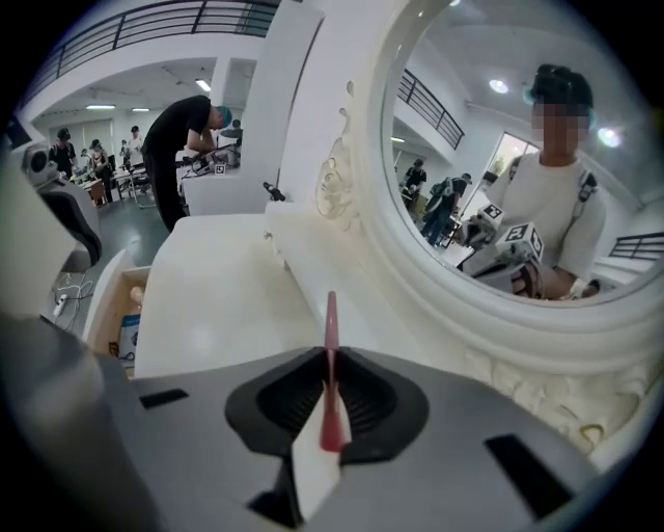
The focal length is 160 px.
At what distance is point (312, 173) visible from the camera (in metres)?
0.492

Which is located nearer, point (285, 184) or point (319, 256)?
point (319, 256)

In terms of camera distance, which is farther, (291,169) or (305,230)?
(291,169)

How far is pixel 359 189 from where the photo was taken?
0.246 m

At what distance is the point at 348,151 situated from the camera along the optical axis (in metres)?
0.264

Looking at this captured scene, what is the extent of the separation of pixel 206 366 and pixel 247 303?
12.7cm

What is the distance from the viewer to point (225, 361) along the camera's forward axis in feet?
0.607

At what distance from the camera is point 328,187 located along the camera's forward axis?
328 mm

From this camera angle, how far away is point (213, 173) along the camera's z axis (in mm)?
774

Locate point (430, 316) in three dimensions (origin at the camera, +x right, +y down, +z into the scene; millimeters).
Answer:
(116, 58, 168)

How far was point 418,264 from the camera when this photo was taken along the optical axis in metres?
0.178

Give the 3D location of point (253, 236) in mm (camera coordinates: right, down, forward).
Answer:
(-231, -91, 417)

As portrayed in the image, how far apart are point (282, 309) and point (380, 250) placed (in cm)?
20.2

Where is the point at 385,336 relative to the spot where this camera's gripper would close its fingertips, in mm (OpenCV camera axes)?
(77, 40, 92)

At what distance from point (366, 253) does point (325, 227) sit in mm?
151

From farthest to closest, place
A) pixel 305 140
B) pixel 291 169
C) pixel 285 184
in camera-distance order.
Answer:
pixel 285 184 → pixel 291 169 → pixel 305 140

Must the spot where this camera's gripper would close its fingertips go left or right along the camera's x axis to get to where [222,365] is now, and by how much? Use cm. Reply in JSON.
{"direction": "left", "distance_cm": 15.6}

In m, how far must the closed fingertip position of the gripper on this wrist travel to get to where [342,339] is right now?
0.075

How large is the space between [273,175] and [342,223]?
2.875ft

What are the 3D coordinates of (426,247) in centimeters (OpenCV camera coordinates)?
(12.8, -2.8, 19.7)

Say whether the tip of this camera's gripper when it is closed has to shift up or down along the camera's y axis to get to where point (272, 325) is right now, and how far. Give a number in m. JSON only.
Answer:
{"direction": "down", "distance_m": 0.047}

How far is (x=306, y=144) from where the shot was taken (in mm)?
524

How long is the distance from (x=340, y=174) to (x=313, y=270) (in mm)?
208

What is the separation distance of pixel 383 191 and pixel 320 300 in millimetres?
189

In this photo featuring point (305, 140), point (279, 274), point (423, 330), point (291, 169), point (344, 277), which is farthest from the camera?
point (291, 169)

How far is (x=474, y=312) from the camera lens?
12.2 centimetres

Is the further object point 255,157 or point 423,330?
point 255,157
